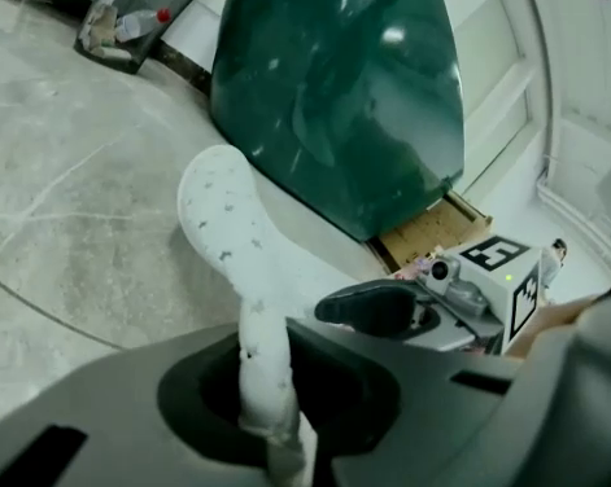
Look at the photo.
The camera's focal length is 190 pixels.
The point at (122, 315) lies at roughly 3.1 inches from the camera.
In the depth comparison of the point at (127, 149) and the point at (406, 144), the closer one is the point at (127, 149).
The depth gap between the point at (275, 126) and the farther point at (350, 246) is 10.8 inches.
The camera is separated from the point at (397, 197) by 23.6 inches.
